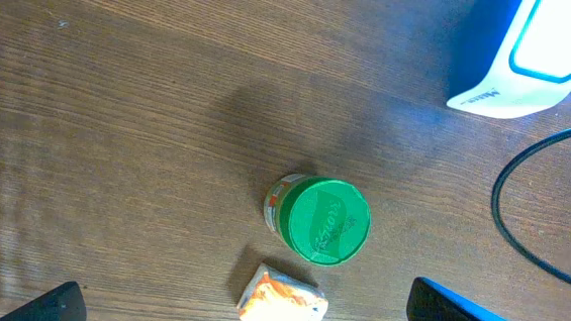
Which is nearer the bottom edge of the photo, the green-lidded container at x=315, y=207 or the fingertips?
The fingertips
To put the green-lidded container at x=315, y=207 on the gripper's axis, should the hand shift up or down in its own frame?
Down
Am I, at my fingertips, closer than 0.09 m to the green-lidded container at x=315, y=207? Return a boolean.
False
